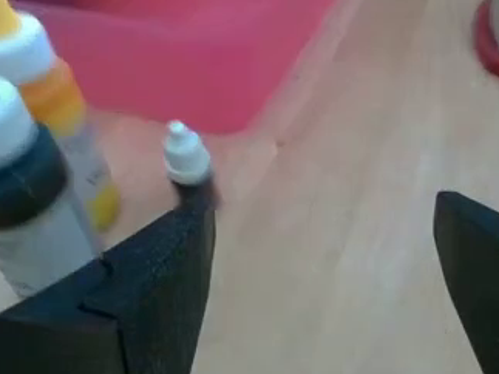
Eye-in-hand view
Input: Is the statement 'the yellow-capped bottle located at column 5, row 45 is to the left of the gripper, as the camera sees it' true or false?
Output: true
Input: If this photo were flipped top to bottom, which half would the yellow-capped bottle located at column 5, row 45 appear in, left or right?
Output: left
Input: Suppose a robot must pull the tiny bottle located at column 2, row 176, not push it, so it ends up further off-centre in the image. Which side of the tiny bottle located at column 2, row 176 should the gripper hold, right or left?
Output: left
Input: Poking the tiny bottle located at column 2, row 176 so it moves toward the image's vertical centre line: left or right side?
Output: left
